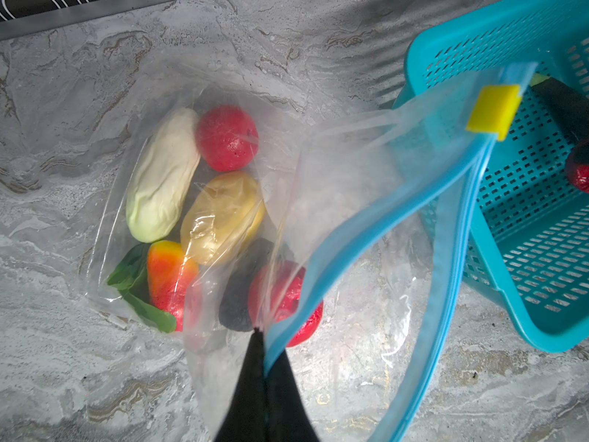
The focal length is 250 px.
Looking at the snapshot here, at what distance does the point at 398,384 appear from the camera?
0.30 meters

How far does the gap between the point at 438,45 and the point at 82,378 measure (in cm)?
43.6

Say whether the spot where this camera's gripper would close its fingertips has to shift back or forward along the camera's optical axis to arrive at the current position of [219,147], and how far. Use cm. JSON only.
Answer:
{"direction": "forward", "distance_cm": 12.3}

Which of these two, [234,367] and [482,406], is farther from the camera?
[482,406]

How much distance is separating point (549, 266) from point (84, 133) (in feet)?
1.65

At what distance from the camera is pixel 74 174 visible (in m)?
0.23

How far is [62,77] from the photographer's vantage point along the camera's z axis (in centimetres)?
23.3

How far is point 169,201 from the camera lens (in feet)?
0.68

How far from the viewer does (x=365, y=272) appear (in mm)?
303

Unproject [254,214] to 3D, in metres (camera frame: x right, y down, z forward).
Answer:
(-0.039, -0.006, 0.230)

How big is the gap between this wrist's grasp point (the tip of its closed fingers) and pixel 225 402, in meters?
0.21

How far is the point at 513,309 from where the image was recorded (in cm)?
21.3

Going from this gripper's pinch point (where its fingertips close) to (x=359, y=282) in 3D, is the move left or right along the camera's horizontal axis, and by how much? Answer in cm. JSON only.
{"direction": "right", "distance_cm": 8.4}

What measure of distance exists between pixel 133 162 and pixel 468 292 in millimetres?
416

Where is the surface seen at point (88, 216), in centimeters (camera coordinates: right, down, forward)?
(-21.4, -0.4, 23.5)

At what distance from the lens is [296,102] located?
11.45 inches

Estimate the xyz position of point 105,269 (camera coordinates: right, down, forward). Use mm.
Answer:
(-195, 46, 238)

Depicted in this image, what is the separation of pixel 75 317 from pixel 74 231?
0.265 feet

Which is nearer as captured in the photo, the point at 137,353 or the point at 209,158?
the point at 209,158

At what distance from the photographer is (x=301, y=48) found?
29.5 cm

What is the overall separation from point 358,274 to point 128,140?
29.4cm

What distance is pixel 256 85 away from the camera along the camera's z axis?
0.28 meters

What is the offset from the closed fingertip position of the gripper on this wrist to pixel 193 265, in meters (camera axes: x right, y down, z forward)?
(-0.079, -0.010, 0.116)

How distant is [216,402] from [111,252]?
0.592 feet

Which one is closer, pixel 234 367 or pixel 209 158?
pixel 209 158
